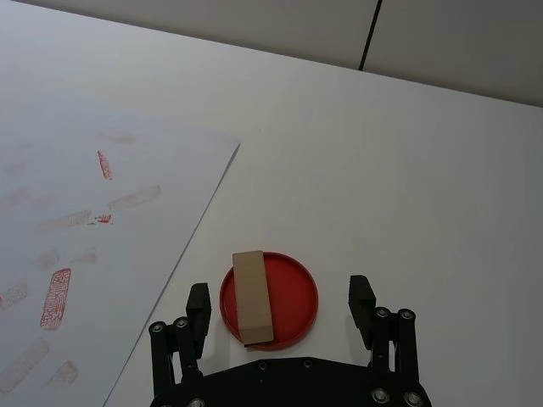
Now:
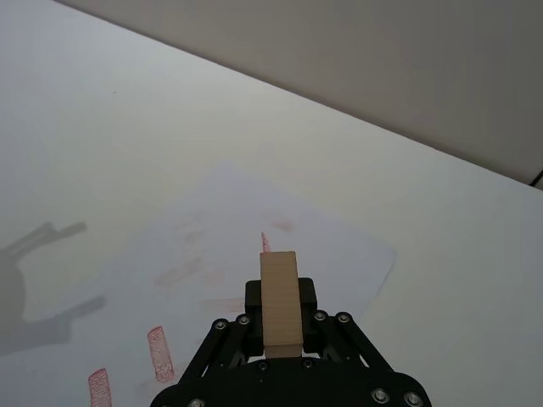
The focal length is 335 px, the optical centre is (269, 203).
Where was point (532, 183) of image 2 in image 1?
[360, 67]
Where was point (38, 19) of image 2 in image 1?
out of view
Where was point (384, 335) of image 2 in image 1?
[236, 213]
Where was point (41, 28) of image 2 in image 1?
out of view
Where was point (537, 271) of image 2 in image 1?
[366, 132]
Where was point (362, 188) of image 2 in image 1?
[205, 96]
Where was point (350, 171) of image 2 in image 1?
[192, 83]
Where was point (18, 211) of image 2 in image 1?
out of view
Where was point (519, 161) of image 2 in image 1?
[342, 46]
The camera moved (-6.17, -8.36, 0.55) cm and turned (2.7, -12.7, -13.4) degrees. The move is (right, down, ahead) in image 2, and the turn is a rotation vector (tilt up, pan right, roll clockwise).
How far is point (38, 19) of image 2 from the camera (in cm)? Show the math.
In image 1: out of view, so can't triangulate
Depth by eye ≈ 58.1 cm
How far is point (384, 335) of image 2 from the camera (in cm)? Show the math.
In image 1: (236, 213)
Lens distortion: small
With the camera's turn undone = (236, 213) rotated by (-2.7, 12.7, 13.4) degrees = (307, 230)
Parallax in y = 230 − 335 = -105 px
Pixels from centre = 230 − 203 = 27 px
Depth = (focal length × move down − pixels from centre × move ahead) / parallax = (335 × (-8.36) − 27 × 0.55) / (-105) = (-2800.6 − 14.85) / (-105) = -2815.45 / (-105) = 26.8 cm
